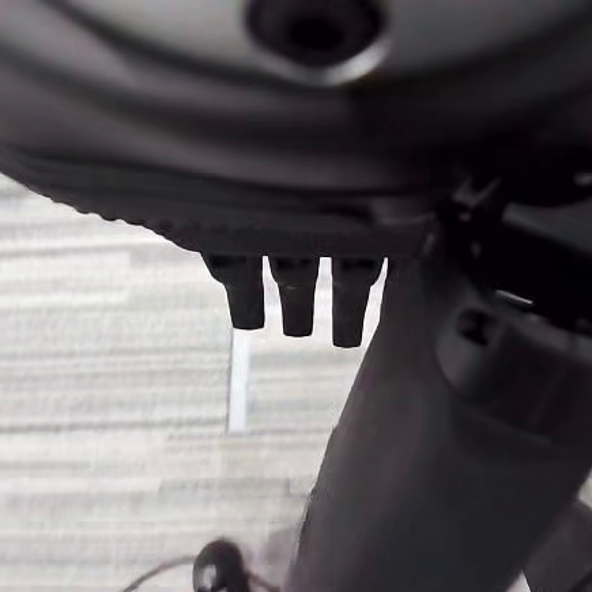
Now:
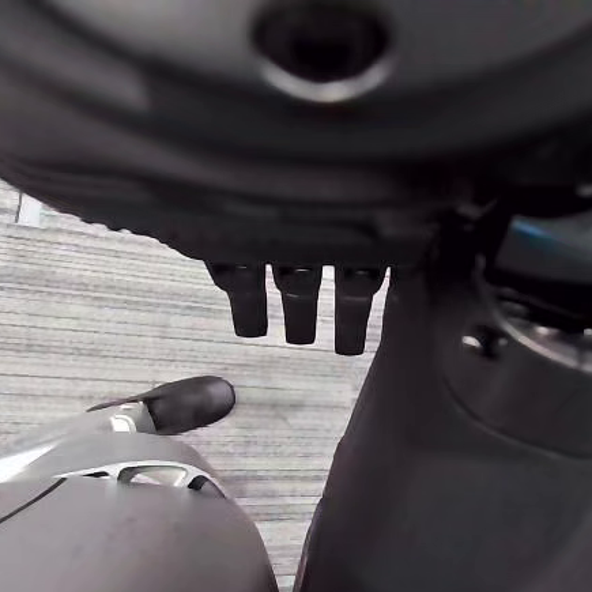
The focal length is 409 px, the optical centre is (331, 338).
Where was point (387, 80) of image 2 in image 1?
on the gripper
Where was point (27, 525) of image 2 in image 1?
out of view
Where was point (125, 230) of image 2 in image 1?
moved
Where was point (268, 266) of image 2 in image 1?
on the gripper
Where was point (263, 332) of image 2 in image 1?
on the gripper
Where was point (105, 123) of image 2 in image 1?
on the gripper
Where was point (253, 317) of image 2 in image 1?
on the gripper
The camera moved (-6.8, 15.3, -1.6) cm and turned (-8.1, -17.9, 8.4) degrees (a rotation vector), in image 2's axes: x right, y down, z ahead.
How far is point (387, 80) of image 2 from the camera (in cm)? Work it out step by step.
Same point in image 1: it moves with the camera, so can't triangulate
Estimated depth ≈ 4.2 cm
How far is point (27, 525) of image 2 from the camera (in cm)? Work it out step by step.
Same point in image 1: out of view, so can't triangulate
Estimated depth ≈ 29.4 cm
